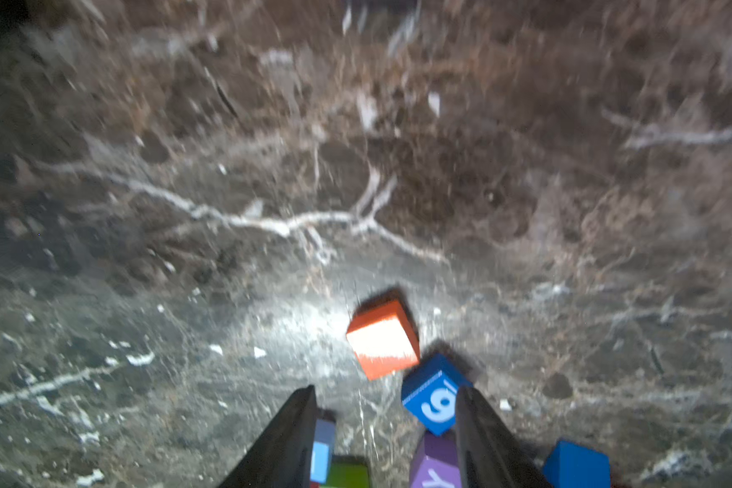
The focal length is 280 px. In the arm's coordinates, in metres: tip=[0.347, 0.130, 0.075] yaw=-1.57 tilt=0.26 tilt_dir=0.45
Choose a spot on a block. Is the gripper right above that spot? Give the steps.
Block: pixel (382, 336)
Spot straight below the gripper: (395, 327)
Error right in the picture ≈ -0.007 m
Error up in the picture ≈ -0.005 m
Picture right, in the arm's axes = (cos(yaw), sin(yaw)) = (cos(-1.57), sin(-1.57)) = (0.001, -1.000)
Picture up, in the arm's axes = (-sin(yaw), cos(yaw)) = (1.000, 0.001)
Move = error right × picture right + error up × picture up = -0.007 × (0.001, -1.000) + (-0.005) × (1.000, 0.001) = (-0.005, 0.007) m
New position = tip + move = (0.347, 0.130) + (-0.005, 0.007) = (0.342, 0.137) m
Length of the move = √((-0.005)² + 0.007²) = 0.009 m
Lined up (within 0.02 m)? 0.009 < 0.02, so yes
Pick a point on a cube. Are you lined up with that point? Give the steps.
Cube: pixel (577, 465)
Spot straight below the gripper: (395, 327)
Error right in the picture ≈ 0.105 m
Error up in the picture ≈ -0.080 m
Picture right, in the arm's axes = (cos(yaw), sin(yaw)) = (cos(-1.57), sin(-1.57)) = (0.001, -1.000)
Picture up, in the arm's axes = (-sin(yaw), cos(yaw)) = (1.000, 0.001)
Move = error right × picture right + error up × picture up = 0.105 × (0.001, -1.000) + (-0.080) × (1.000, 0.001) = (-0.080, -0.105) m
New position = tip + move = (0.347, 0.130) + (-0.080, -0.105) = (0.267, 0.025) m
Length of the move = √((-0.080)² + (-0.105)²) = 0.132 m
Lined up (within 0.02 m)? 0.132 ≥ 0.02, so no
